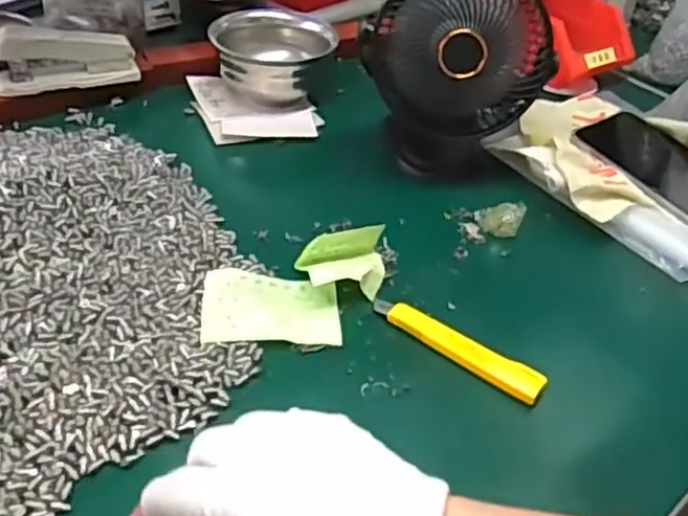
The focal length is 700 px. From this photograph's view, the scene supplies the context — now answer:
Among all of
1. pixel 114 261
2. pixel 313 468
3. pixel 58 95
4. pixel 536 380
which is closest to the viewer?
pixel 313 468

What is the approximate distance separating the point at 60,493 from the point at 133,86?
433 mm

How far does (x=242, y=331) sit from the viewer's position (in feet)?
1.55

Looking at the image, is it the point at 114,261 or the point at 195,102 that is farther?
the point at 195,102

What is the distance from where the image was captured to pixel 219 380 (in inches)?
17.32

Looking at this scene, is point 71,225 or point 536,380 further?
point 71,225

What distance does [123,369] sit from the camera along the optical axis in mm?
435

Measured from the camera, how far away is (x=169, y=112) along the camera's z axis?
73.3 centimetres

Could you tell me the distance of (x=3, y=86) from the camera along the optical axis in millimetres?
640

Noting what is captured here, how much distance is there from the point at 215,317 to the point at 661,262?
340 mm

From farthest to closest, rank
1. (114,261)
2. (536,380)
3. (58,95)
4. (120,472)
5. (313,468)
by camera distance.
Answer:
(58,95)
(114,261)
(536,380)
(120,472)
(313,468)

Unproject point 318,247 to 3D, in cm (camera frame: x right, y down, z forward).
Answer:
(-1.8, -0.8, 51.6)

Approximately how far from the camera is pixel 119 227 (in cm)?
54.1

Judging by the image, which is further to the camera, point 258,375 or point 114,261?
point 114,261

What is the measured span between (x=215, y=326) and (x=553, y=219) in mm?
304

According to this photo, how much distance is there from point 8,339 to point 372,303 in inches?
9.26

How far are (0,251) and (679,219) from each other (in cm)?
52.1

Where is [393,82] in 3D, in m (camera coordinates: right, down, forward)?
(0.044, -0.156, 0.607)

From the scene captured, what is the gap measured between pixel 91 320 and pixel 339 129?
13.91 inches

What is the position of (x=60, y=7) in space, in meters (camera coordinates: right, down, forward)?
(-0.285, -0.252, 0.704)

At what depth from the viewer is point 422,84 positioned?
607mm

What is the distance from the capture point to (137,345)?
1.482 feet

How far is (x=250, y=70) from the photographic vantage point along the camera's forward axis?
67.8cm
